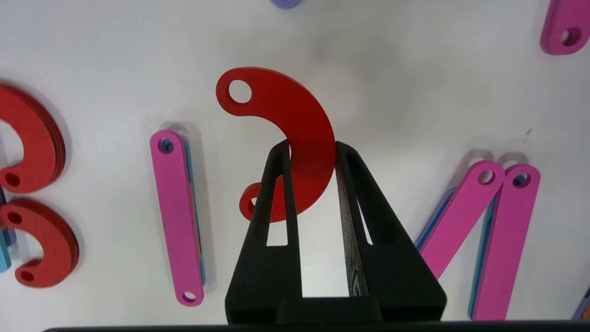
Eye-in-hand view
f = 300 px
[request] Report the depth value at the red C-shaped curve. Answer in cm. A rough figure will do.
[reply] 12
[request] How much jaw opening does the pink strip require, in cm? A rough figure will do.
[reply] 2
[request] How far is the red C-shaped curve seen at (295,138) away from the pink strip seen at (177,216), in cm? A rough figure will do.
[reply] 11
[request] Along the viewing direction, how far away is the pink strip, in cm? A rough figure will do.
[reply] 19
